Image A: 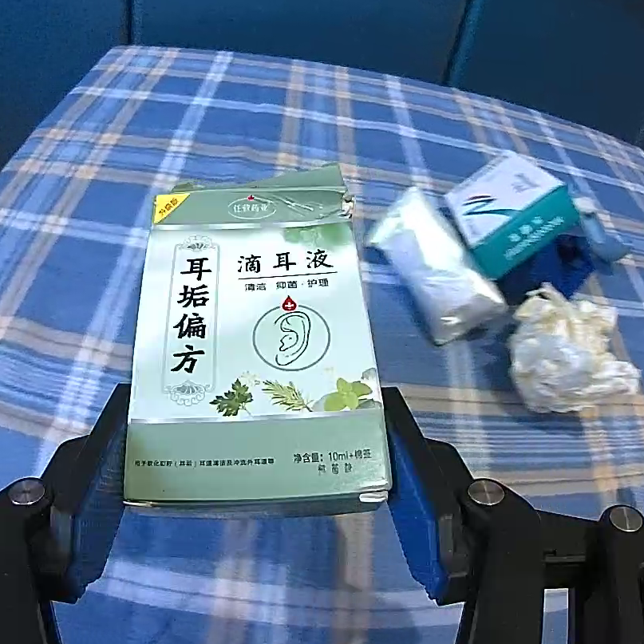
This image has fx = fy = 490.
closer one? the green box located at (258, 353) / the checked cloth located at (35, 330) the green box
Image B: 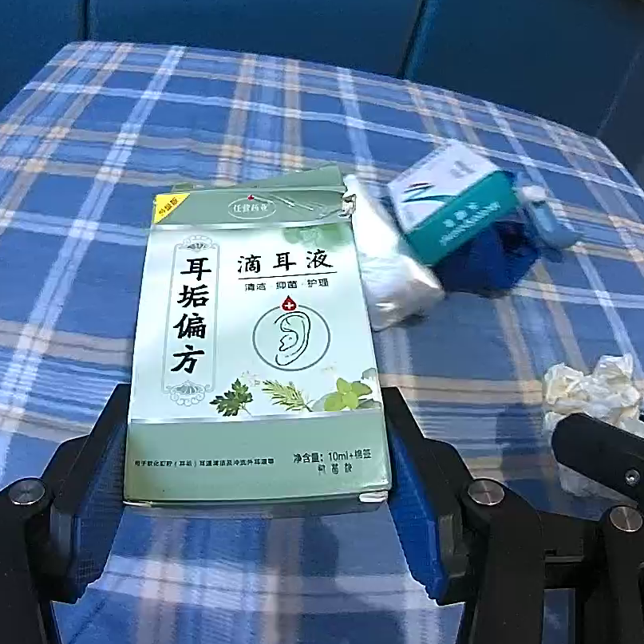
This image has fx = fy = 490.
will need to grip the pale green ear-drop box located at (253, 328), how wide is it 2.2 inches
